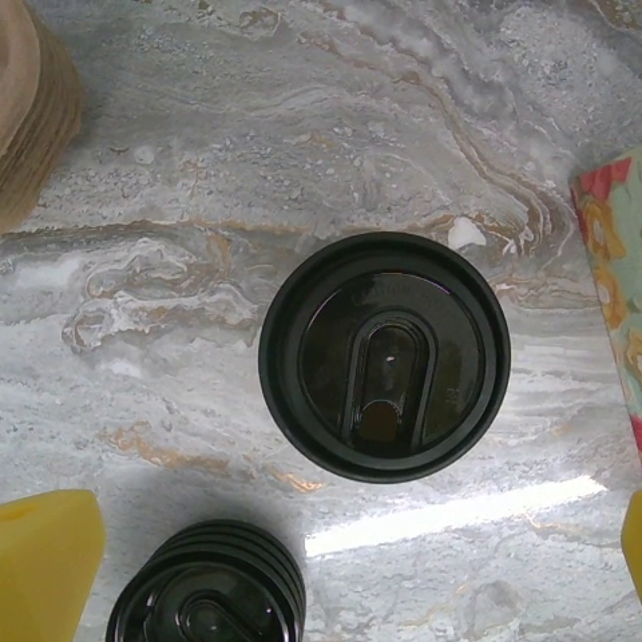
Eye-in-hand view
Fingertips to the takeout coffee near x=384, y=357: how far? about 8.7 cm
